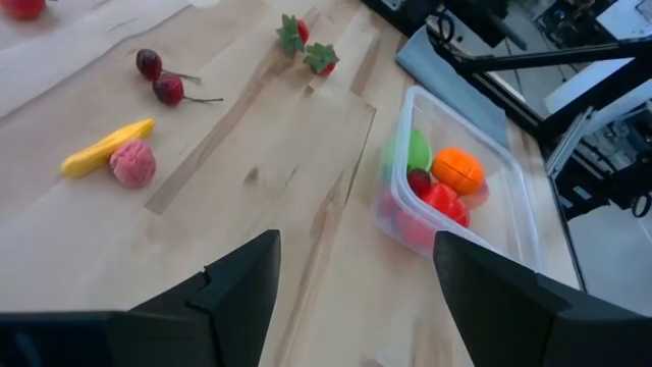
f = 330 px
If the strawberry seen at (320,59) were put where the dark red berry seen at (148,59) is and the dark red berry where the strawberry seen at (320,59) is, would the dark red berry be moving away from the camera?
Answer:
yes
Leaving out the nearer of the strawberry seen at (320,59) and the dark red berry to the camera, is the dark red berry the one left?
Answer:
no
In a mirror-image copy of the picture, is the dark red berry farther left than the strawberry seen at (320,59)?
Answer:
no
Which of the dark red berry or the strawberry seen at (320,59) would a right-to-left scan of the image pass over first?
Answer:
the strawberry
